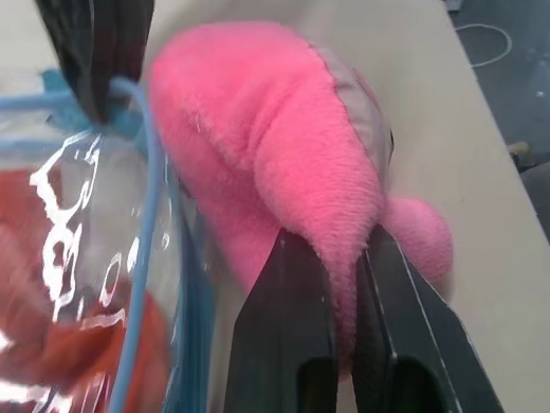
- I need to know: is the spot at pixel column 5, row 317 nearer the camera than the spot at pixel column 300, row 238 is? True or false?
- false
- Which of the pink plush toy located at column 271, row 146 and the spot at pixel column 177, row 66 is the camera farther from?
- the spot at pixel column 177, row 66
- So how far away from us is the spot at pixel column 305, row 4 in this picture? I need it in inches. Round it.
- 9 in
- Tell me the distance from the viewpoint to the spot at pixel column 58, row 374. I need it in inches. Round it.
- 5 in
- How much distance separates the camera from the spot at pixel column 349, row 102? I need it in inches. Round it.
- 3 in
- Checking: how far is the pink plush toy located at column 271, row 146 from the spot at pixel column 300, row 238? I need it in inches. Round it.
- 1 in
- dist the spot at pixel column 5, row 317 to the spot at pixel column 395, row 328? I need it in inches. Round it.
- 5 in
